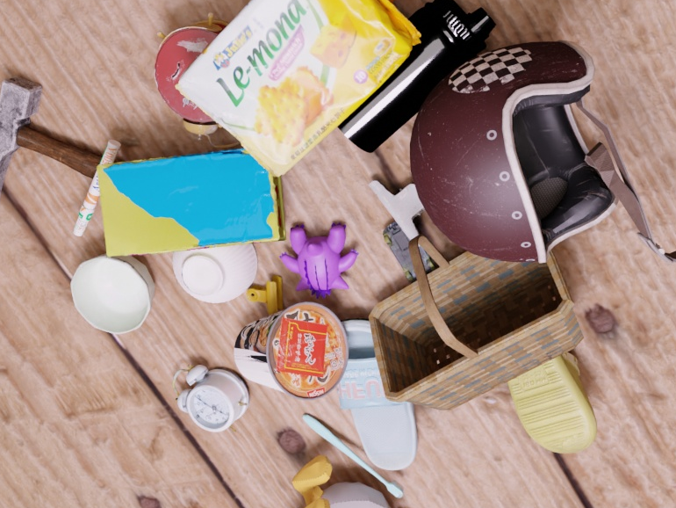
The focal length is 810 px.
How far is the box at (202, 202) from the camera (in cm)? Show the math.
Edge pixels: (101, 208), (281, 190)
Real size parallel to the image plane ≈ 22.7 cm
Size in pixels = sqrt((281 - 101)^2 + (208 - 190)^2) = 181 px
Distance = focal length * real size / size in pixels = 810 * 22.7 / 181 = 101.6 cm
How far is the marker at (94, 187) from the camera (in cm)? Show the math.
Edge pixels: (115, 140), (76, 236)
Real size parallel to the image plane ≈ 13.7 cm
Size in pixels = sqrt((115 - 76)^2 + (236 - 140)^2) = 104 px
Distance = focal length * real size / size in pixels = 810 * 13.7 / 104 = 106.7 cm
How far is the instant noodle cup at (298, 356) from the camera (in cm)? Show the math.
Edge pixels: (234, 350), (348, 350)
Real size parallel to the image plane ≈ 15.1 cm
Size in pixels = 348 - 234 = 114 px
Distance = focal length * real size / size in pixels = 810 * 15.1 / 114 = 107.3 cm
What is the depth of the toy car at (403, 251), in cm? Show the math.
Edge pixels: (392, 221), (426, 272)
Real size parallel to the image plane ≈ 7.8 cm
Size in pixels = sqrt((426 - 392)^2 + (272 - 221)^2) = 61 px
Distance = focal length * real size / size in pixels = 810 * 7.8 / 61 = 103.6 cm
